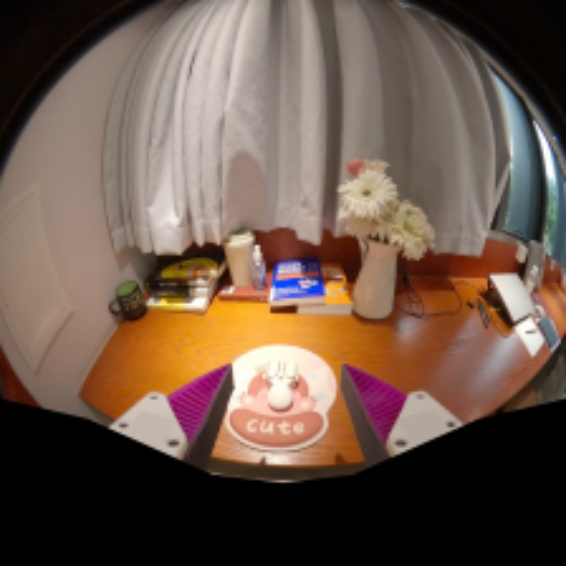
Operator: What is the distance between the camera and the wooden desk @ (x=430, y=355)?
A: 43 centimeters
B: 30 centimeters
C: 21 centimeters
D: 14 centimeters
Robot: A: 43 centimeters
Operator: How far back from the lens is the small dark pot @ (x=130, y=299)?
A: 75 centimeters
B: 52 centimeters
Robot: B: 52 centimeters
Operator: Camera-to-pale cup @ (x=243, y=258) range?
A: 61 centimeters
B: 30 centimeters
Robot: A: 61 centimeters
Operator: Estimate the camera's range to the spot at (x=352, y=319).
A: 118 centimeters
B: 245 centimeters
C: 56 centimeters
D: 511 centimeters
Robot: C: 56 centimeters
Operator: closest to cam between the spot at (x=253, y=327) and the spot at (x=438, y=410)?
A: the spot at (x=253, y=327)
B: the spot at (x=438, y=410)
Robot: B: the spot at (x=438, y=410)
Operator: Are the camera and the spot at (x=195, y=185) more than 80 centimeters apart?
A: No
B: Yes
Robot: A: No
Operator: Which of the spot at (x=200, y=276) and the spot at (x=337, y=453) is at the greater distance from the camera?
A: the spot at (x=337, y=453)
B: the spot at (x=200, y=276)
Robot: B: the spot at (x=200, y=276)
